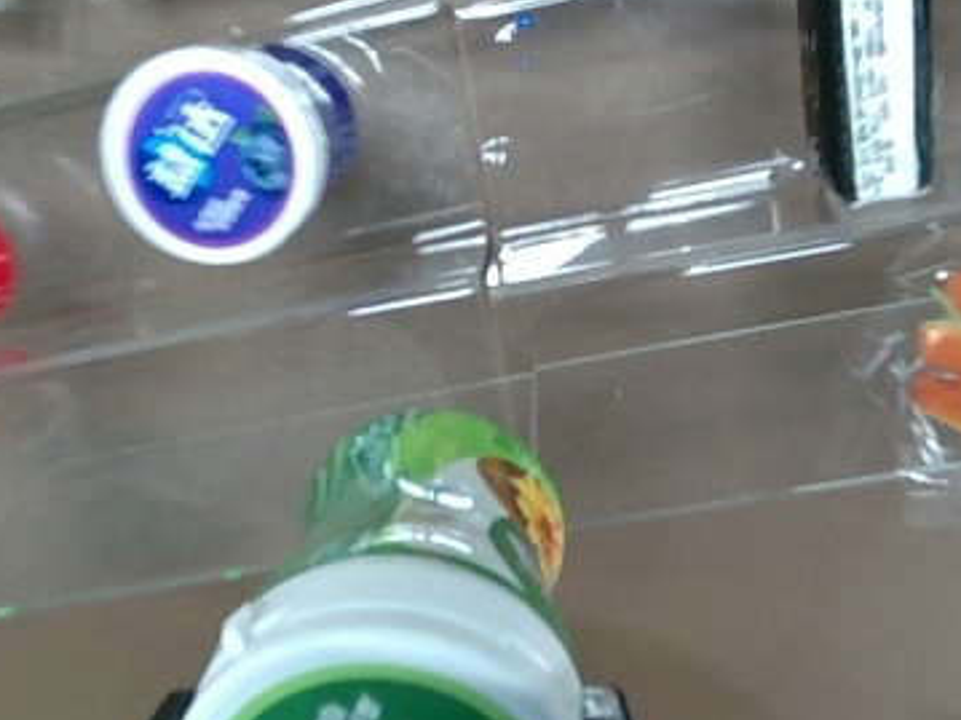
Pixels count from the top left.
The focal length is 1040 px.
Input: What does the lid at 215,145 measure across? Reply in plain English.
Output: Maybe 5.8 centimeters.
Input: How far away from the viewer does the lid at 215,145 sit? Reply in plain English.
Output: Around 26.0 centimeters.
